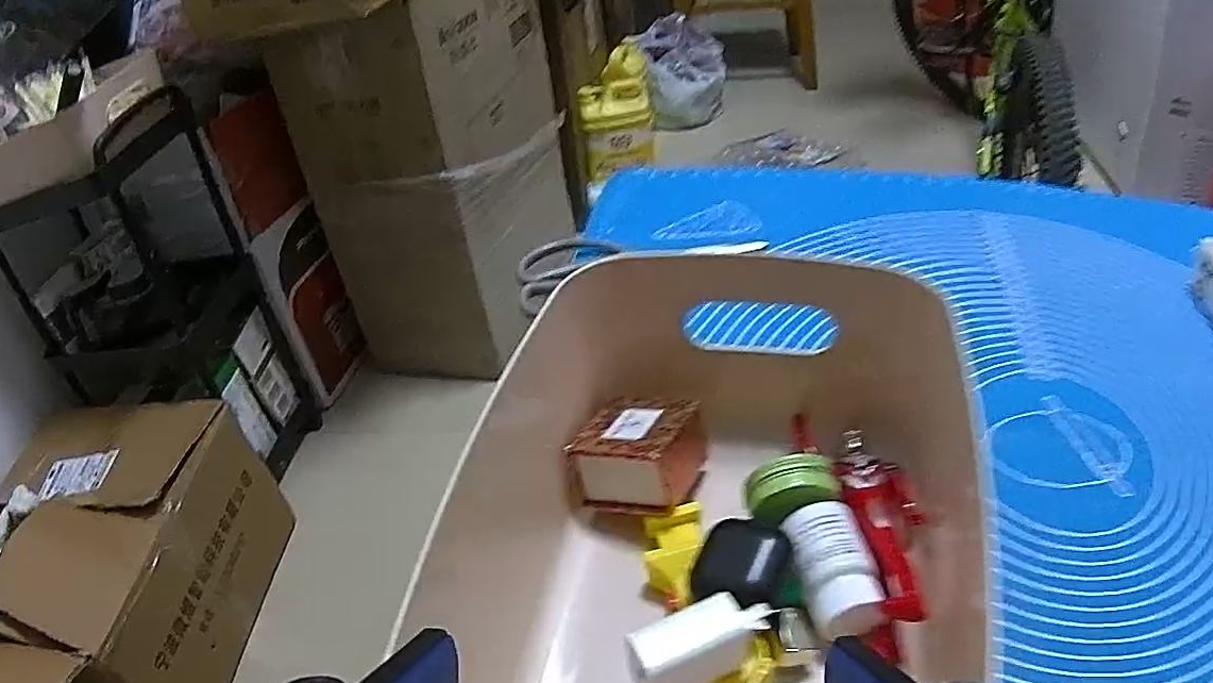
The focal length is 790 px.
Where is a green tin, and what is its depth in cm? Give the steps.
Position in the image: (789, 487)
Endpoints: (746, 505), (831, 469)
Size in pixels = sqrt((831 - 746)**2 + (505 - 469)**2) = 92 px
Actual size ~ 4.6 cm
Depth = focal length * actual size / size in pixels = 790 * 4.6 / 92 = 39.5 cm
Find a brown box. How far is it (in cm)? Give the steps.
Position in the image: (640, 466)
Endpoints: (566, 458), (706, 458)
Size in pixels = 706 - 566 = 140 px
Actual size ~ 7.6 cm
Depth = focal length * actual size / size in pixels = 790 * 7.6 / 140 = 42.9 cm
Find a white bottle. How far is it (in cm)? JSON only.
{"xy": [831, 556], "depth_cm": 35.8}
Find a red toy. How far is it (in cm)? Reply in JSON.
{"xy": [885, 530], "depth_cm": 37.1}
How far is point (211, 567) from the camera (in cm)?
85.6
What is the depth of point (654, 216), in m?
0.662
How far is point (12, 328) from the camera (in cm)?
86.6
